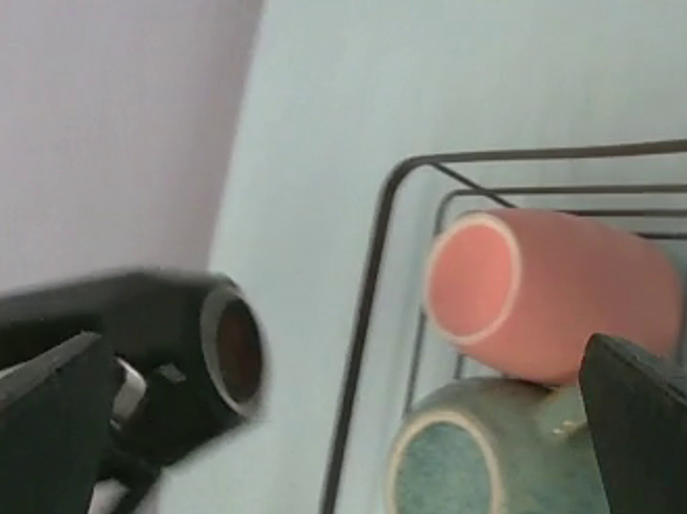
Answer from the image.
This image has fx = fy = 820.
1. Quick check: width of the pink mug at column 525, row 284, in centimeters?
7.4 cm
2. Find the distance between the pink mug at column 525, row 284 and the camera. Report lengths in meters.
0.323 m
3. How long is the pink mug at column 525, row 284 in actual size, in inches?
4.7 in
